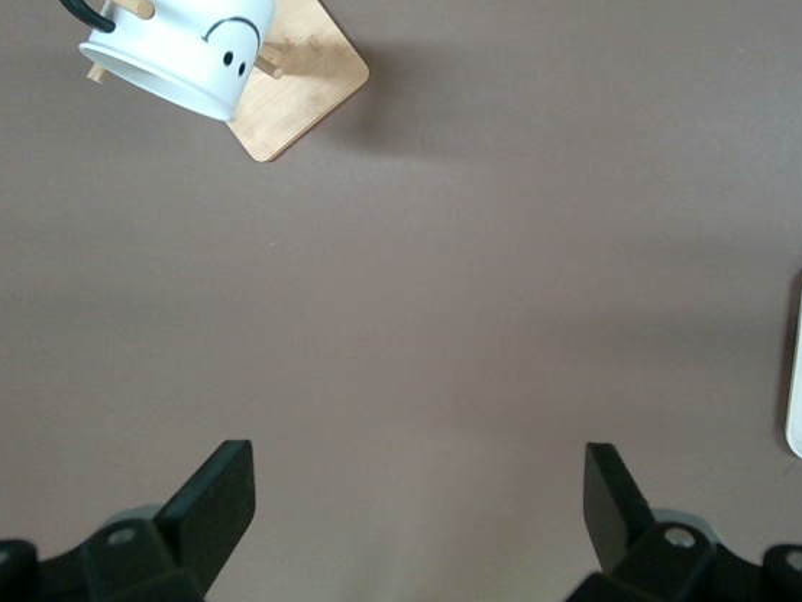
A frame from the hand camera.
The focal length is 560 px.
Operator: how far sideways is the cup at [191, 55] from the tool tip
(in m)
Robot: left by 0.143 m
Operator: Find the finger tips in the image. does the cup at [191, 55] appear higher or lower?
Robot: higher
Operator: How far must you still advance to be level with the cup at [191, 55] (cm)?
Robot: 17.5 cm
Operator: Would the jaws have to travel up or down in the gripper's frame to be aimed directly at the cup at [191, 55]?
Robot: up
